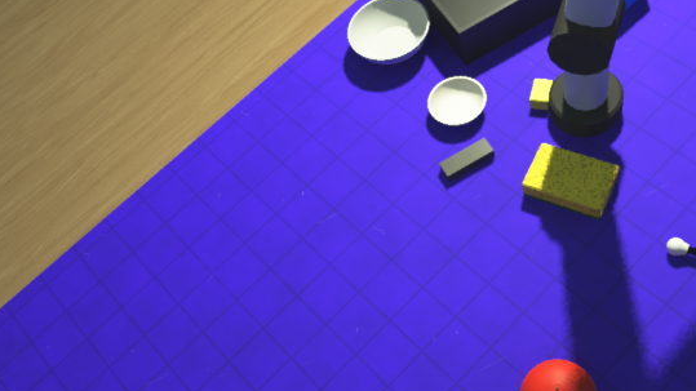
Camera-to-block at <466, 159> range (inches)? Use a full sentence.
The range from the camera to the block at <466, 159> is 37 inches.
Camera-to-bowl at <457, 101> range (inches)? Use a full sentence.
The range from the camera to the bowl at <457, 101> is 40 inches.
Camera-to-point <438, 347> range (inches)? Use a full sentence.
The range from the camera to point <438, 347> is 33 inches.
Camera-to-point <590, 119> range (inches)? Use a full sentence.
The range from the camera to point <590, 119> is 36 inches.
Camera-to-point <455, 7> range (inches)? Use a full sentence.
The range from the camera to point <455, 7> is 43 inches.
